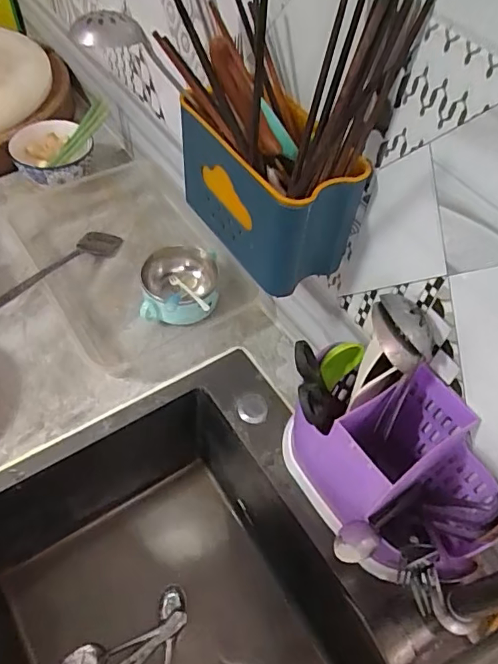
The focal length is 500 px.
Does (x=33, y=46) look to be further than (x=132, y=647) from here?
Yes

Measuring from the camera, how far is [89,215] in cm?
86.8

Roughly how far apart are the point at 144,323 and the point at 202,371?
0.113 meters

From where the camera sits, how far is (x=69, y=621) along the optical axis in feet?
2.792

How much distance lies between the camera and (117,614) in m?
0.858

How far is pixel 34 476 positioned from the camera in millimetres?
583

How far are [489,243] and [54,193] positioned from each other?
742 millimetres

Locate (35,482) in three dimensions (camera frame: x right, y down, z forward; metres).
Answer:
(-0.250, 0.176, 0.591)

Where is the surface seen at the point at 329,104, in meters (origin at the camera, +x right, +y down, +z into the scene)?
(0.065, -0.185, 0.409)

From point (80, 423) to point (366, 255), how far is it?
396 mm

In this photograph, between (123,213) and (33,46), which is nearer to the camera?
(123,213)

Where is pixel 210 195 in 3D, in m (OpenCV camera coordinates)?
(-0.039, -0.140, 0.516)

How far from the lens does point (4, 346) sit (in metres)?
0.695

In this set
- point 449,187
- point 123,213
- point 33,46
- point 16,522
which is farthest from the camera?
point 33,46

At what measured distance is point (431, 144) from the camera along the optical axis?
0.386 metres

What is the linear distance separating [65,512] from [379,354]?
47.6 centimetres

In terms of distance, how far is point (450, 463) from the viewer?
0.521 meters

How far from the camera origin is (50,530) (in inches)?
26.85

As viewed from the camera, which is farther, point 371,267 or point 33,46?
point 33,46

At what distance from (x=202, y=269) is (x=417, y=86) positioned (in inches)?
16.61

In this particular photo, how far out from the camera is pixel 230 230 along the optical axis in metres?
0.519

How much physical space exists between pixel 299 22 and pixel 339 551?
50.6 centimetres

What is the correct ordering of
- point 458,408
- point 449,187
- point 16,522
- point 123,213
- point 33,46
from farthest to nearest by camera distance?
point 33,46 → point 123,213 → point 16,522 → point 458,408 → point 449,187
